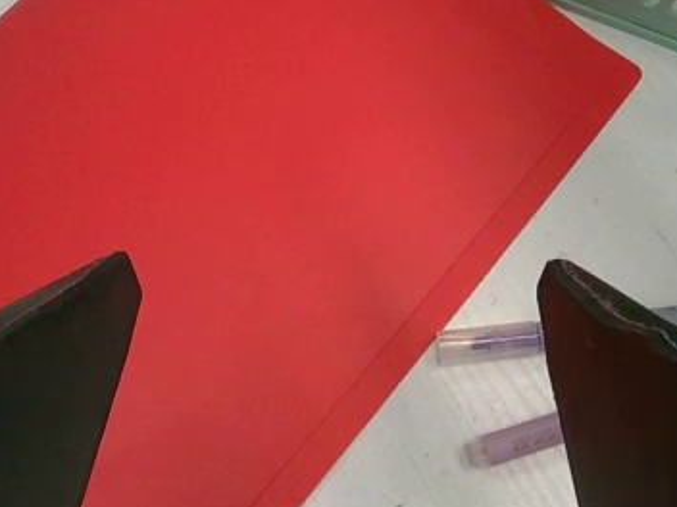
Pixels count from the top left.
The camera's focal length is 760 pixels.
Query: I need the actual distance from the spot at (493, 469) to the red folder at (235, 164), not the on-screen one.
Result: 159 millimetres
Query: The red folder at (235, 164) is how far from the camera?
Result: 319 millimetres
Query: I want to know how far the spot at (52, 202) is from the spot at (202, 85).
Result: 80 millimetres
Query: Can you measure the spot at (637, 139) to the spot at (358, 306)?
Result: 137 millimetres
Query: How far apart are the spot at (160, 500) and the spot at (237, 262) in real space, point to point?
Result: 94 millimetres
